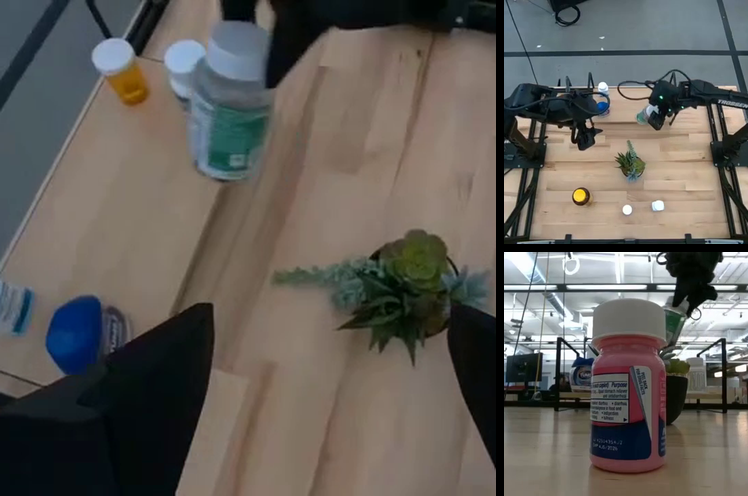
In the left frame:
Question: In the image from the wrist camera, what shift lines the gripper up on the white cap at pixel (237, 52)? [centimetres] Roughly is fine.
Answer: 5 cm left; 8 cm up.

Question: How far does the arm still need to advance before the fingertips are even with the white cap at pixel (237, 52)? [centimetres] Roughly is fine.
Answer: Approx. 23 cm.

